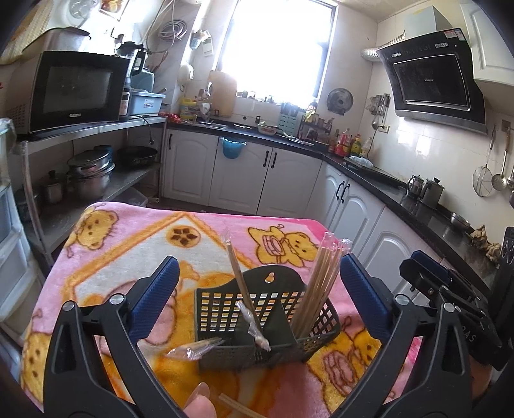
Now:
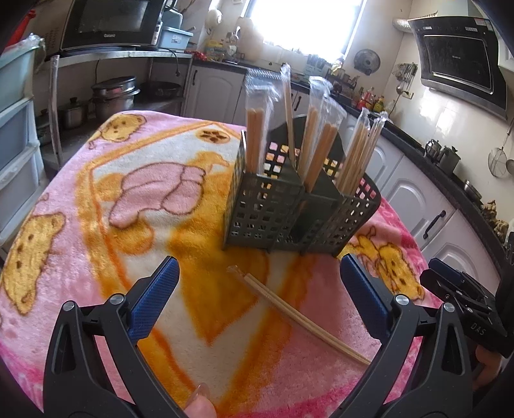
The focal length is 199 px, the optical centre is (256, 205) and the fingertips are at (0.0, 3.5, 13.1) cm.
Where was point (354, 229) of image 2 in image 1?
[321, 343]
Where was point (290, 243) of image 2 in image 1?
[259, 361]
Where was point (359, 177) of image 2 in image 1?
[323, 301]
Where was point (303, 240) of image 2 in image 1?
[272, 358]
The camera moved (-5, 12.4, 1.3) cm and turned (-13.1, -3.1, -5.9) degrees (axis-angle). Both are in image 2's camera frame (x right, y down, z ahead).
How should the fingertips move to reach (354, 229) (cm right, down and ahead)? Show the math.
Same point in image 1: (321, 343)
Lens distortion: too large to triangulate
Depth ~ 24.5 cm
Right of the camera ~ 13.3 cm
Down from the camera ~ 3.3 cm
From the fingertips = (right, down, depth) - fingertips = (13.3, 3.3, 24.5) - (0.0, 3.5, 13.1) = (13.3, -0.2, 11.4) cm
Is that point where the fingertips would close? no
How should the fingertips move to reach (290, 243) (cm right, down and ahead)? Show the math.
Same point in image 1: (259, 361)
Lens distortion: too large to triangulate
Depth ~ 24.9 cm
Right of the camera ~ 4.3 cm
Down from the camera ~ 4.9 cm
From the fingertips = (right, down, depth) - fingertips = (4.3, 4.9, 24.9) - (0.0, 3.5, 13.1) = (4.3, 1.4, 11.8) cm
Is that point where the fingertips would close? no
